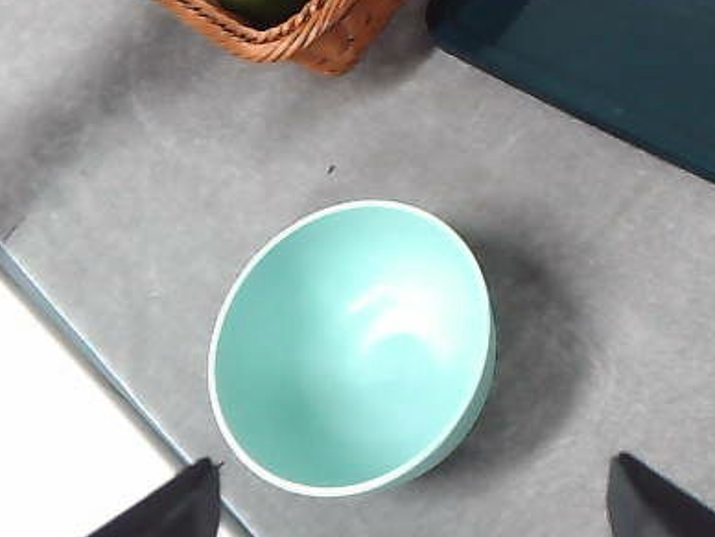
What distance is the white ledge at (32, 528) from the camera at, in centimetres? The distance from the camera to the white ledge at (32, 528) is 42 cm.
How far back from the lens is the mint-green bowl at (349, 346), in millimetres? Along the camera's viewing axis, the mint-green bowl at (349, 346) is 377 mm out.
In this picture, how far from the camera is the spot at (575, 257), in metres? The spot at (575, 257) is at a depth of 0.36 m.
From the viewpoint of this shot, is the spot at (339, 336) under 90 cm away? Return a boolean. True
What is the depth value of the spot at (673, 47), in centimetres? The spot at (673, 47) appears at a camera distance of 37 cm.
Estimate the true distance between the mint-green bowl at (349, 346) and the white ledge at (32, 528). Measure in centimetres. From the mint-green bowl at (349, 346) to the white ledge at (32, 528) it is 18 cm.
